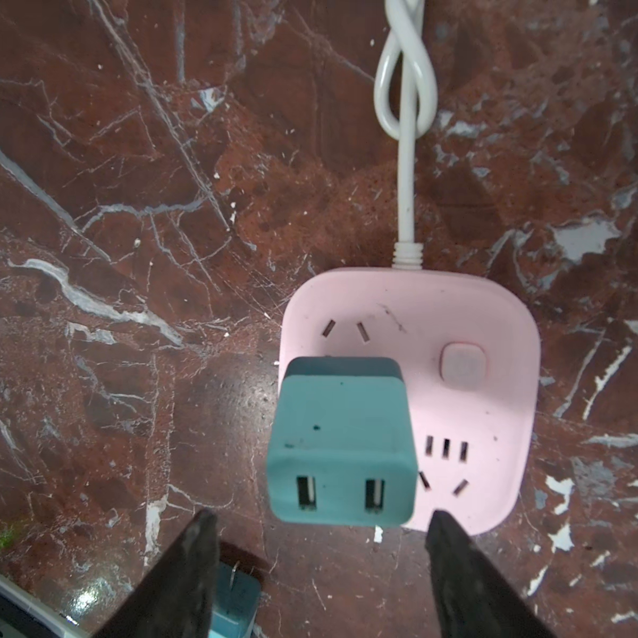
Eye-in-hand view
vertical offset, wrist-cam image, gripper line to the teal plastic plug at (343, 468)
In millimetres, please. It's 14 mm up.
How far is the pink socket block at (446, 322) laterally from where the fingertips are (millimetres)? I'd say 49 mm right.
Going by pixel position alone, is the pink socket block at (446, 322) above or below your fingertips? In the photo, the pink socket block at (446, 322) is above the fingertips.
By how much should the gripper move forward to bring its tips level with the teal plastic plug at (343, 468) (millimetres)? 5 mm.
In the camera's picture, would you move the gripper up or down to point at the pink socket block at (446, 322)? Up from the camera's view.
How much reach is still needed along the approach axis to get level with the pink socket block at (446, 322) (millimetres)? The pink socket block at (446, 322) is 56 mm ahead.
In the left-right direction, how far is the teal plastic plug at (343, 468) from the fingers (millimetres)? About 8 mm right.
